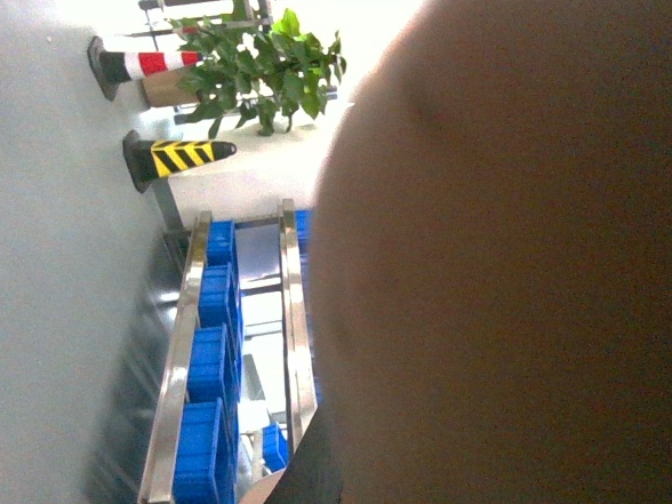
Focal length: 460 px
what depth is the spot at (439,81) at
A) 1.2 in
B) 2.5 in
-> B)
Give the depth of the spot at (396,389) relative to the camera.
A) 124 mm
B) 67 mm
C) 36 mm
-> B)
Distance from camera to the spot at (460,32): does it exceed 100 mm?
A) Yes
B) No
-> B)
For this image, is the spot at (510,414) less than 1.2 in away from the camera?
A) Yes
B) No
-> B)
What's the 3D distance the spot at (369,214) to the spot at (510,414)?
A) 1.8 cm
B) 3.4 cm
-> B)
